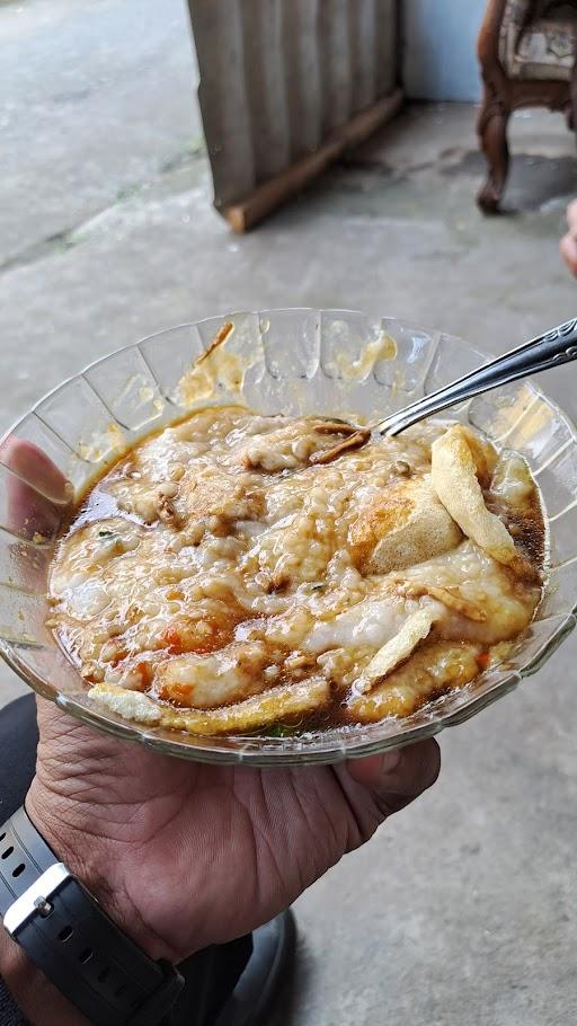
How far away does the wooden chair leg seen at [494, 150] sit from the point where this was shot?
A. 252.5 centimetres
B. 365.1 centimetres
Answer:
A
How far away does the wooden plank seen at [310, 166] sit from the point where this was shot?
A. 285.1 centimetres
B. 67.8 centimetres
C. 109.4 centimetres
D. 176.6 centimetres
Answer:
A
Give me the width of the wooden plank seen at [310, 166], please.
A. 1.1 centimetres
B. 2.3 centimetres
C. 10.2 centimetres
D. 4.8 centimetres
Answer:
D
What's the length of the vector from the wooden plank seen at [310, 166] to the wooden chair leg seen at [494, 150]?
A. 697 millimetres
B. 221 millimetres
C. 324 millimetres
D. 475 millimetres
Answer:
D
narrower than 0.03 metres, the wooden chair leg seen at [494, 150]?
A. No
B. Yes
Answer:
A
